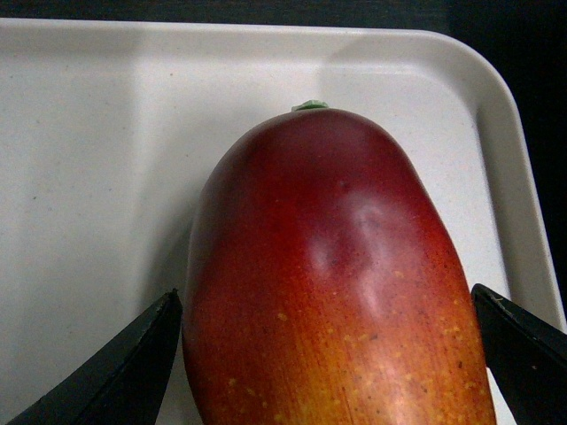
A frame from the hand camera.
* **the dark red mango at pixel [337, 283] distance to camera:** 2.6 in.
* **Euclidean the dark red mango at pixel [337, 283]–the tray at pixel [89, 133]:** 4.1 in.
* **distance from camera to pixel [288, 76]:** 5.2 in.
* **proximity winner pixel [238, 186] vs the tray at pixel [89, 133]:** Pixel [238, 186].
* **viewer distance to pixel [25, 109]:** 4.6 in.
